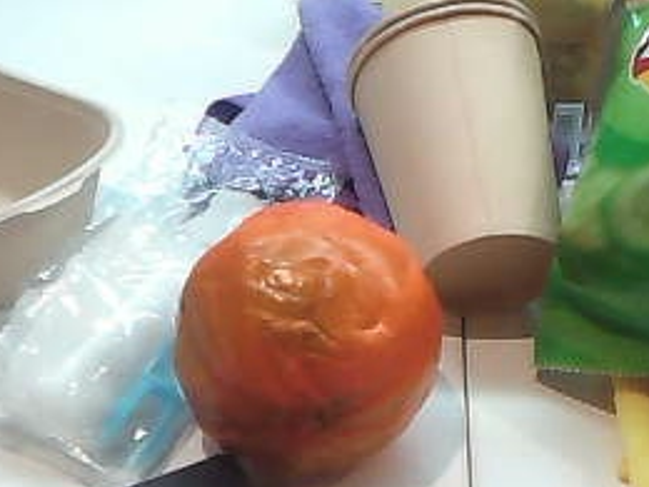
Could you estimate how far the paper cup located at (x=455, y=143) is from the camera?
About 38 cm
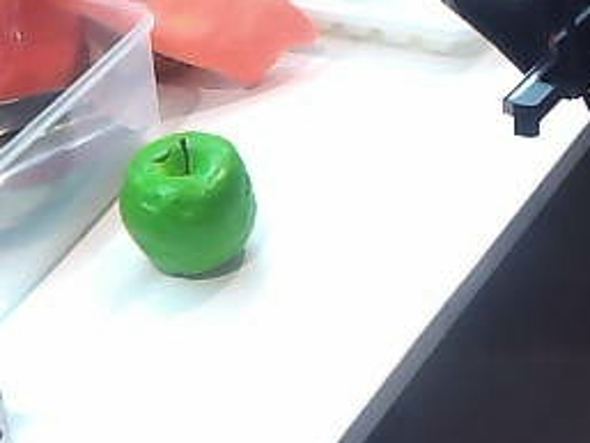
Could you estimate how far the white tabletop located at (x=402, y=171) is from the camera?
About 69 cm
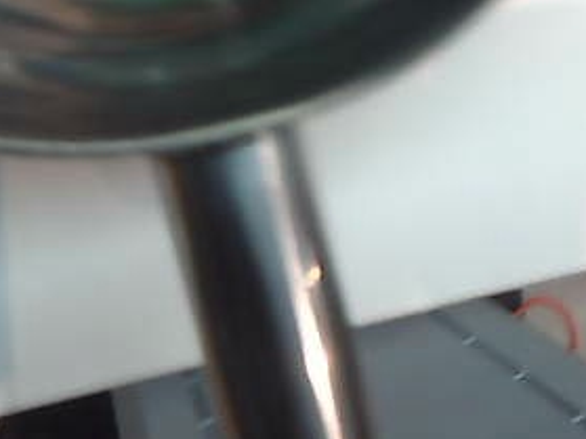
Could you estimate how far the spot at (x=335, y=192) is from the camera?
About 17 cm
